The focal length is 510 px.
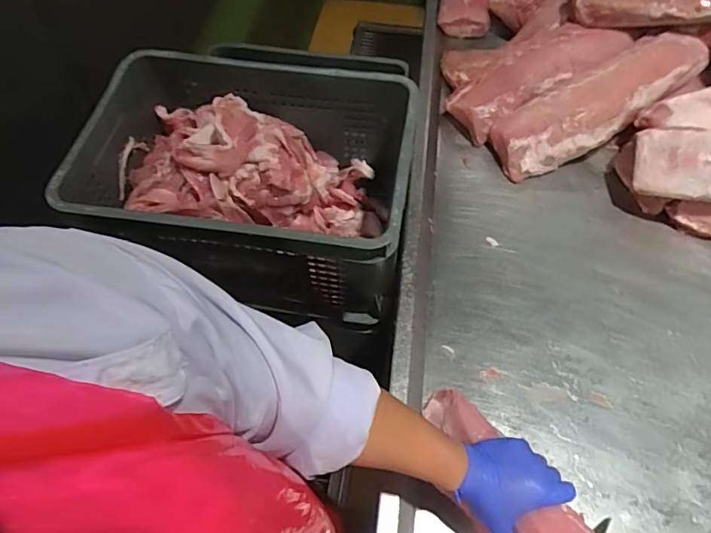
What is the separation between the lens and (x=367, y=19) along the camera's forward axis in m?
2.205

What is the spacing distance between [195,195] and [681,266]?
0.832 meters

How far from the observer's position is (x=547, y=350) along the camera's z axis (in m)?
0.791

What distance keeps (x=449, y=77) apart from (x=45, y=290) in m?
0.965

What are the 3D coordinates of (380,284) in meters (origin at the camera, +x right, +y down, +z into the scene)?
(0.043, 0.032, 0.876)

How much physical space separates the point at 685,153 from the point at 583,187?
0.548 feet

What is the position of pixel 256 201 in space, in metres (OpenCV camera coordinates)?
(-0.158, -0.104, 0.814)

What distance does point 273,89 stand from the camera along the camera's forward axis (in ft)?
2.889

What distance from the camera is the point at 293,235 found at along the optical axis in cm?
69.3

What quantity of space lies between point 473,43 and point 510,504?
1.008 meters

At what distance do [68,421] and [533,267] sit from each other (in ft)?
2.549

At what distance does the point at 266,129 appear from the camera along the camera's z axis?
0.814 metres

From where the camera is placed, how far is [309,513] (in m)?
0.424

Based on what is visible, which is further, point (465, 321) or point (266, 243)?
point (465, 321)

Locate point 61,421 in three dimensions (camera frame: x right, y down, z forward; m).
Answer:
(-0.129, 0.068, 0.224)

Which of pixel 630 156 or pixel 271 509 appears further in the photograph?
pixel 630 156

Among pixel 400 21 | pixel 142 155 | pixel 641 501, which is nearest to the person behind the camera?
pixel 641 501

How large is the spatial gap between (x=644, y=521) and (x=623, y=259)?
419 millimetres

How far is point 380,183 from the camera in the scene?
101.6cm

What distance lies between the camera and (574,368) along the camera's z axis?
77.7cm

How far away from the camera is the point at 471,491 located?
56.7 cm

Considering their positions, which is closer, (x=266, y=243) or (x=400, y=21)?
(x=266, y=243)

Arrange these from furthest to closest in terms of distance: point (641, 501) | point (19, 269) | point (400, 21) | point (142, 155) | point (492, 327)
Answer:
1. point (400, 21)
2. point (142, 155)
3. point (492, 327)
4. point (641, 501)
5. point (19, 269)
